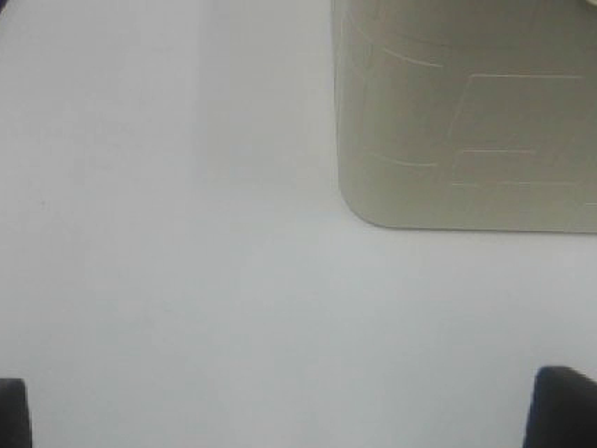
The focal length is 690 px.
What's the distance from my viewpoint to the beige basket at [525, 113], in cm? Use a full sentence.
Measured from the camera, the beige basket at [525, 113] is 31.8 cm away.
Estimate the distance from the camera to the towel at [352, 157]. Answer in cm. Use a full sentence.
I can't spot any towel.
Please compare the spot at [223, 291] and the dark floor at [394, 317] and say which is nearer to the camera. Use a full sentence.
I can't see the dark floor here.
Measure the spot at [580, 152] to the spot at [9, 316], straight line. Answer in cm. Use a full sentence.
A straight line from the spot at [580, 152] to the spot at [9, 316] would be 30.1 cm long.
